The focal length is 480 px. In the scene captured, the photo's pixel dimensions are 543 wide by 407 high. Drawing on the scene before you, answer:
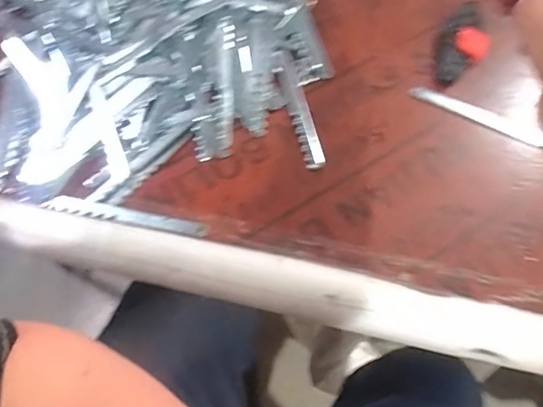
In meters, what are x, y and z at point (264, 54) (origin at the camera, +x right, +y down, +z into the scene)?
(-0.008, -0.163, 0.526)

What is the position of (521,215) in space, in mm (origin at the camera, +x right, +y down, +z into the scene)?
(233, 11, 446)

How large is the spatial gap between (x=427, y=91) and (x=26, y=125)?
1.372 ft

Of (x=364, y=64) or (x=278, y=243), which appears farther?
(x=364, y=64)

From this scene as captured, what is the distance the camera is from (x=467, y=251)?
1.413ft

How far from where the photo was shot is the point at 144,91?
484 millimetres

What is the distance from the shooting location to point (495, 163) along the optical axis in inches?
18.61

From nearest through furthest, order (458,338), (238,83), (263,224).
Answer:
1. (458,338)
2. (263,224)
3. (238,83)

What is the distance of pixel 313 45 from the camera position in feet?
1.73

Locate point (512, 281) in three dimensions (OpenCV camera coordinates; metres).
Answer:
(0.212, 0.069, 0.421)

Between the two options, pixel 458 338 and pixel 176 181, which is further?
pixel 176 181

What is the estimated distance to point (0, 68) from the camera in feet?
1.68

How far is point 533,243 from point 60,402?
1.313ft

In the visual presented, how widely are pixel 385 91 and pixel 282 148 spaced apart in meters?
0.14

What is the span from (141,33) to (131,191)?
0.17 m

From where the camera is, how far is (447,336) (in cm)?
39.8

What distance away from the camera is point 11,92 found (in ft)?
1.64

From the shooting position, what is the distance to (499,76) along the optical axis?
0.51m

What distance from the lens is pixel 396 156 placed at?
479 mm

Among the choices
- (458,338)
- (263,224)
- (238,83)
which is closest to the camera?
(458,338)

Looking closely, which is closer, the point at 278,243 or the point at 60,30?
the point at 278,243

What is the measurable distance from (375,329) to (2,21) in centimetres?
52.0

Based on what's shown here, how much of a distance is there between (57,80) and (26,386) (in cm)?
33.8
